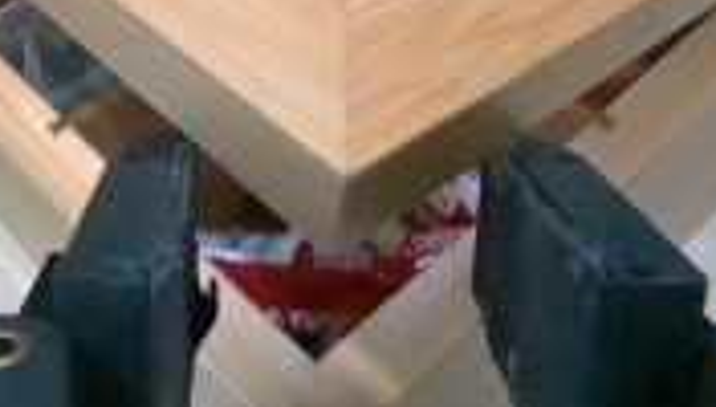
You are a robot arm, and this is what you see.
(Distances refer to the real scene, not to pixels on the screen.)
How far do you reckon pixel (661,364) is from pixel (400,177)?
Roughly 28 millimetres.
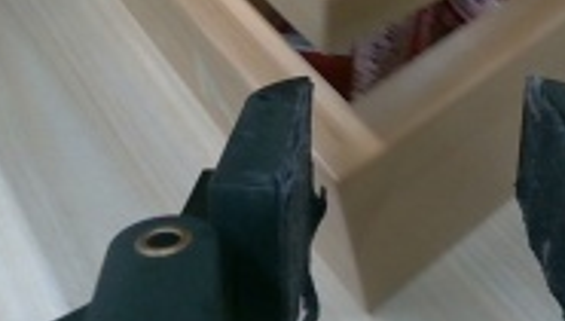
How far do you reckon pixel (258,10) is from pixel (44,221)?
Roughly 109 millimetres.
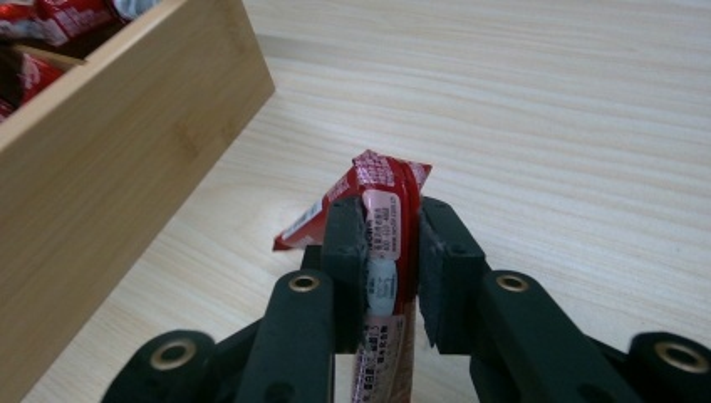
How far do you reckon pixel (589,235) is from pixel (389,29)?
Roughly 185 millimetres.
